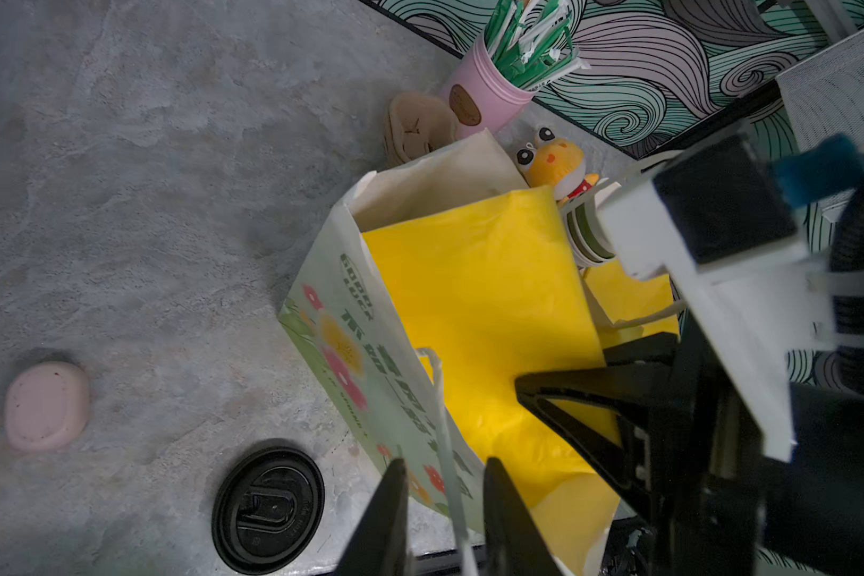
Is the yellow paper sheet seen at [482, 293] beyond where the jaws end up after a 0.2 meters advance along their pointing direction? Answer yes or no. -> No
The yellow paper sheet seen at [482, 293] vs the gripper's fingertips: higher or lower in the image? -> Higher
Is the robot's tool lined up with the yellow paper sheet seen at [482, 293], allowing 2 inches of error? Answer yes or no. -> Yes
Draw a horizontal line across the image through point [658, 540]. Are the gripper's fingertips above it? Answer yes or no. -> Yes
